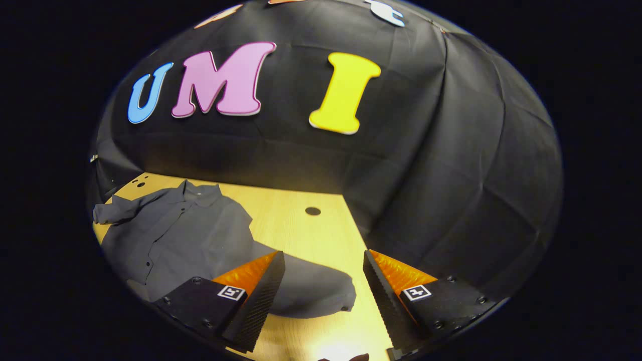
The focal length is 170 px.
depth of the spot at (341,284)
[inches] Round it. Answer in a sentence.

In this image, the depth of the spot at (341,284) is roughly 11 in.

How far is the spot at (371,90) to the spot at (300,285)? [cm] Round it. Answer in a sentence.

The distance separating the spot at (371,90) and the spot at (300,285) is roughly 61 cm.

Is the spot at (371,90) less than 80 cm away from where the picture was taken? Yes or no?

Yes

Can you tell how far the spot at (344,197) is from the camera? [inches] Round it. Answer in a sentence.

In this image, the depth of the spot at (344,197) is roughly 26 in.

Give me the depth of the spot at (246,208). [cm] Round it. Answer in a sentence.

The spot at (246,208) lies at roughly 47 cm from the camera.

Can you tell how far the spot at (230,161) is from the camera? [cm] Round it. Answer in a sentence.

Seen from the camera, the spot at (230,161) lies at a depth of 51 cm.

